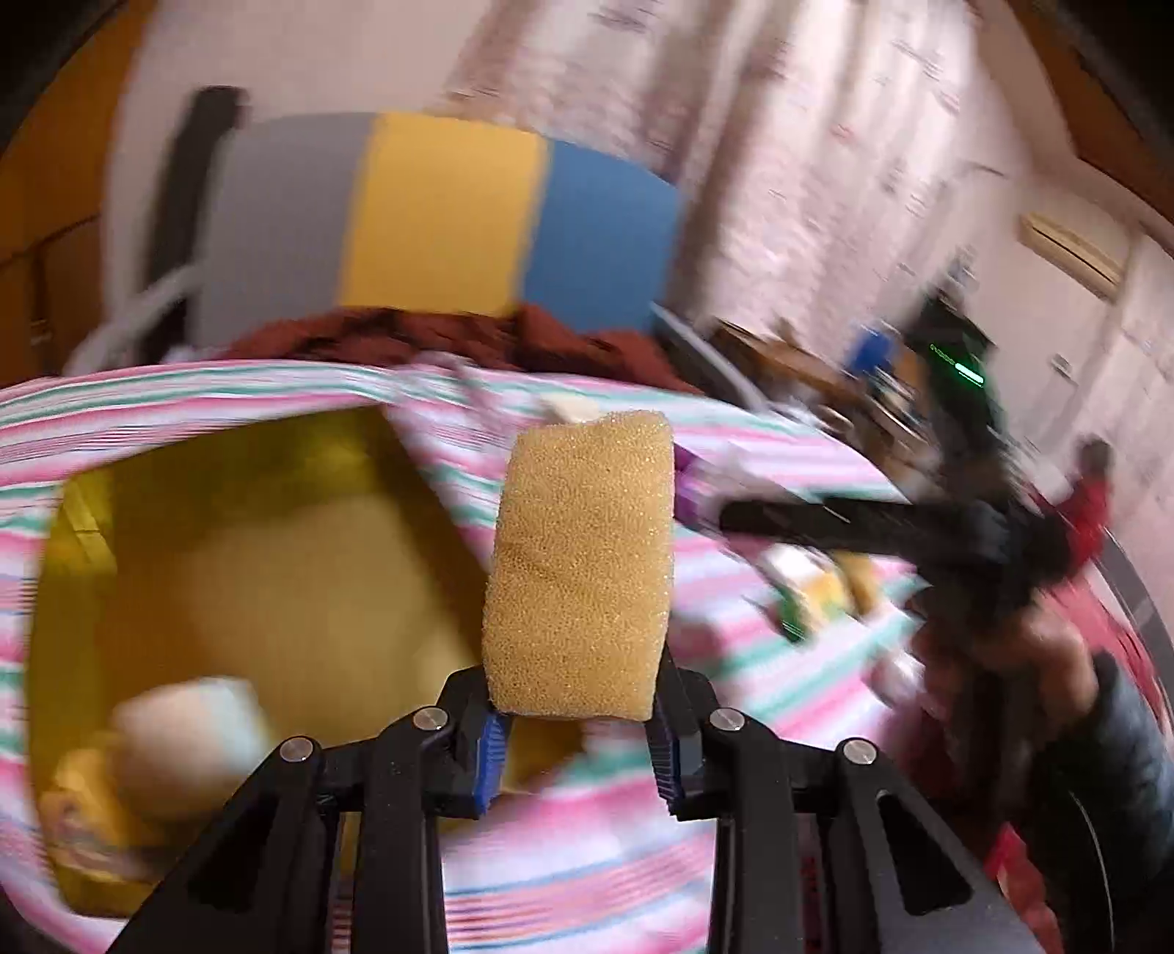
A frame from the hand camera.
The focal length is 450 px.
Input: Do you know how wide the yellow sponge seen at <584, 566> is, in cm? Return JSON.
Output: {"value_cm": 3.5}
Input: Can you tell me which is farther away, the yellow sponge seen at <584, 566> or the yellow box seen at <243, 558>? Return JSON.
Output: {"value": "yellow box"}
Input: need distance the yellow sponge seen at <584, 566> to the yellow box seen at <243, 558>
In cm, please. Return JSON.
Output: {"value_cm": 26.1}
